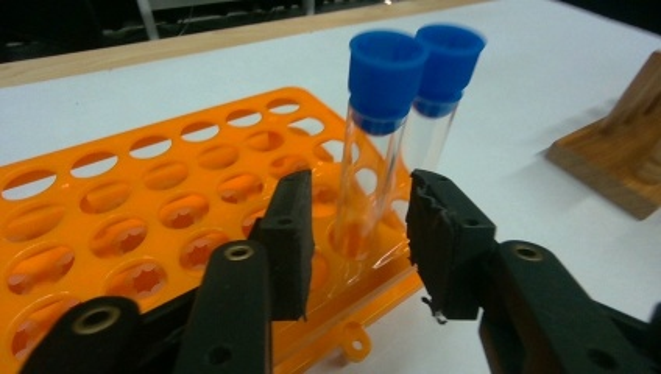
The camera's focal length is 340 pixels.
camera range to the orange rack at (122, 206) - 12.5 centimeters
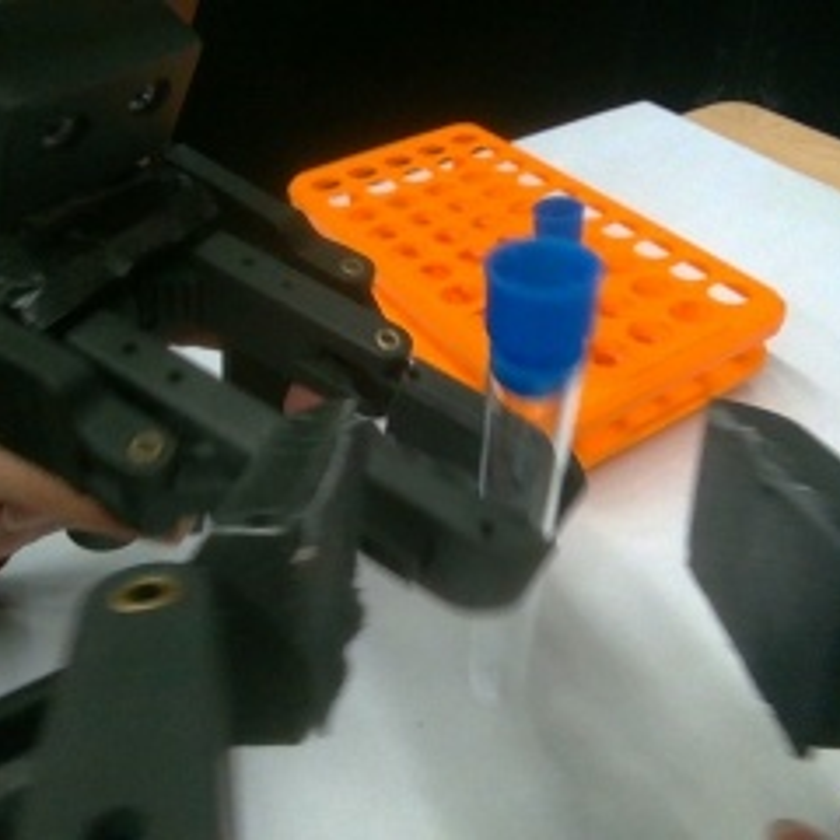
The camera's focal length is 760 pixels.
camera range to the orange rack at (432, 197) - 39.2 centimeters
